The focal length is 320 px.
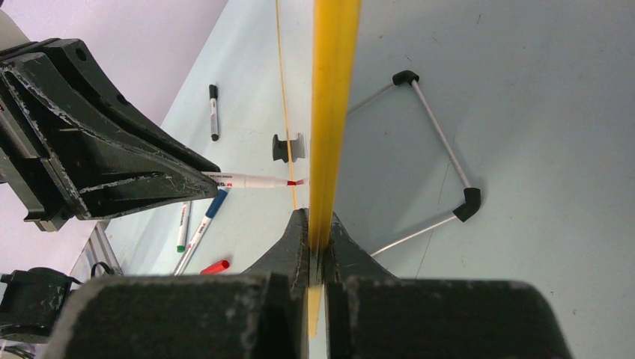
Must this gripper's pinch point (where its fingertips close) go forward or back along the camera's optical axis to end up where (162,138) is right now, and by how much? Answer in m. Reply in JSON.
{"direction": "forward", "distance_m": 0.060}

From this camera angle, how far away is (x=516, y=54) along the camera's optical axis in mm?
246

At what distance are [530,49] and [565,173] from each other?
4.09 inches

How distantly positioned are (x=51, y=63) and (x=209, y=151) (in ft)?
1.133

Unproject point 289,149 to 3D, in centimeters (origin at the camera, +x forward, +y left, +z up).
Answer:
(36.0, 3.4, 3.5)

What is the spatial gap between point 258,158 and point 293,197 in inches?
3.96

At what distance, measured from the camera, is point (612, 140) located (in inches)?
7.44

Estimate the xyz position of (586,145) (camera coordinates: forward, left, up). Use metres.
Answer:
(0.196, -0.164, 0.022)

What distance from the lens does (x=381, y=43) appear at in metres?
0.347

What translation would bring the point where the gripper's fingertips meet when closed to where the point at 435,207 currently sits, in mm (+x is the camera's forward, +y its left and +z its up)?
(93, -87, -3)

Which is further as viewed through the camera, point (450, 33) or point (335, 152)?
point (450, 33)

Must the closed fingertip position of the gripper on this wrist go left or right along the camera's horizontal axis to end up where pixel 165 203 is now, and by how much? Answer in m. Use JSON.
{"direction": "left", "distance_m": 0.104}

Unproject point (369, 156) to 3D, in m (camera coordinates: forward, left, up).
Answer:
(0.301, -0.046, 0.023)

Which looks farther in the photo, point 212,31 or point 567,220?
point 212,31

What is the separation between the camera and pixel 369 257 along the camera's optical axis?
90mm

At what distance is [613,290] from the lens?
0.166 meters

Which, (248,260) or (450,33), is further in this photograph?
(248,260)

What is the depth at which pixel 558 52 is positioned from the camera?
0.226m

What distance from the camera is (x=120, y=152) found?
0.194 m

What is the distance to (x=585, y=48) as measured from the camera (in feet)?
0.710

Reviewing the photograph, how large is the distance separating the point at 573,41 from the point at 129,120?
0.994 feet

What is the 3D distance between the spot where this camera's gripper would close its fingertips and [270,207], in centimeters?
22.2

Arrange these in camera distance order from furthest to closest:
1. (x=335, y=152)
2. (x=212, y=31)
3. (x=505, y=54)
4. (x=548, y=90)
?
(x=212, y=31), (x=505, y=54), (x=548, y=90), (x=335, y=152)

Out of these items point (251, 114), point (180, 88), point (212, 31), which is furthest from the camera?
point (212, 31)

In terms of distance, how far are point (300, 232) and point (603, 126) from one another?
0.204 metres

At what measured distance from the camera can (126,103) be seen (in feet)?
0.679

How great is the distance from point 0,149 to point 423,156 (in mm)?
271
